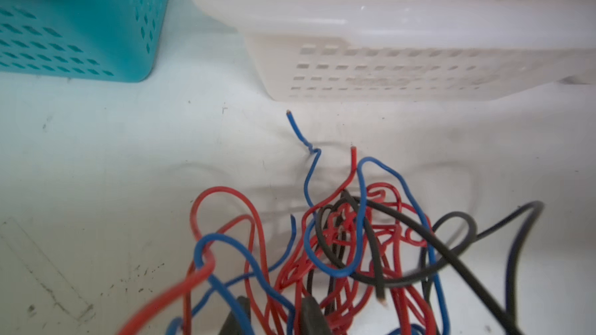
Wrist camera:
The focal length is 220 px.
**For the part of the teal basket at (67, 30) to be deleted by the crop, which half of the frame should be trimmed off, left or right?**
left

**Splitting the image down the middle, would the right piece hold less or more of the teal basket at (67, 30) than the left piece?**
less

